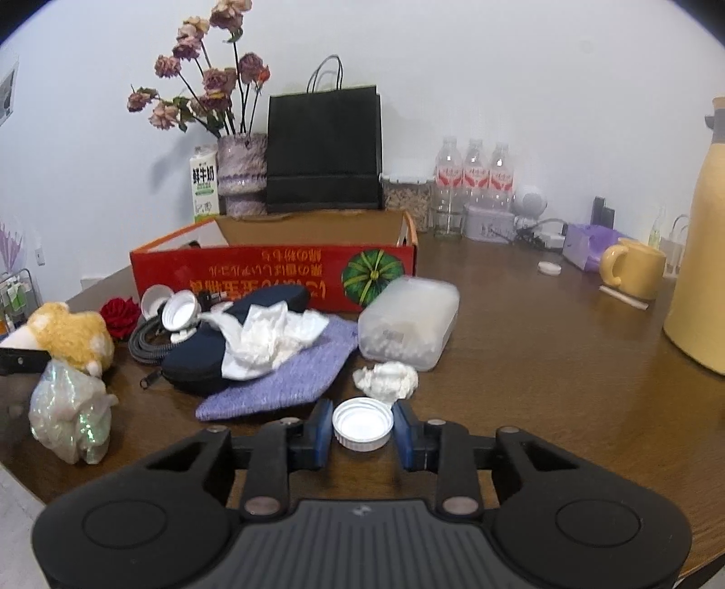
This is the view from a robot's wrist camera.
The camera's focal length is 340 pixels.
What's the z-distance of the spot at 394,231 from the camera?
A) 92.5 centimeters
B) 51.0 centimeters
B)

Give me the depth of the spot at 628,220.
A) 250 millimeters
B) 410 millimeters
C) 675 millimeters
C)

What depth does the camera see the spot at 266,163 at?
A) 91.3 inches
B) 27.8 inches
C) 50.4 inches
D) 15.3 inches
B)

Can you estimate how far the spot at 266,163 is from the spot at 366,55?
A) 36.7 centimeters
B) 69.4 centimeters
A)

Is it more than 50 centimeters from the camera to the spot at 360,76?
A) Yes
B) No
A)

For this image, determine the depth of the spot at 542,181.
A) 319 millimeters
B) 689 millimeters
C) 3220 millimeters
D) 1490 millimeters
B)

